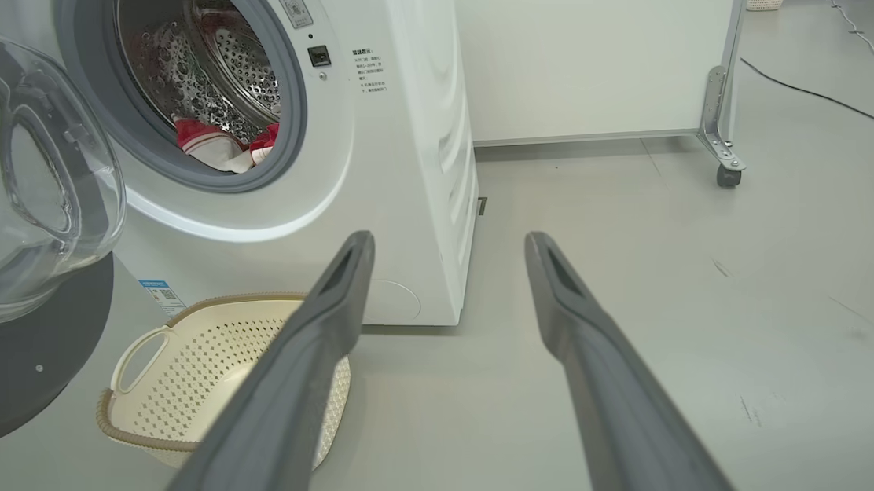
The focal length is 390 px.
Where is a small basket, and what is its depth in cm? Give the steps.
Pixel: (156, 415)
Edges: (128, 445), (234, 297)
Apparent size = √((234 − 128)² + (445 − 297)²) = 182 px
True size ≈ 25.9 cm
Depth = focal length × true size ÷ apparent size = 390 × 25.9 ÷ 182 = 55.5 cm
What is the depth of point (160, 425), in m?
0.535
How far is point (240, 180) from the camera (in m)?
0.561
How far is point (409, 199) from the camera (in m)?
0.515
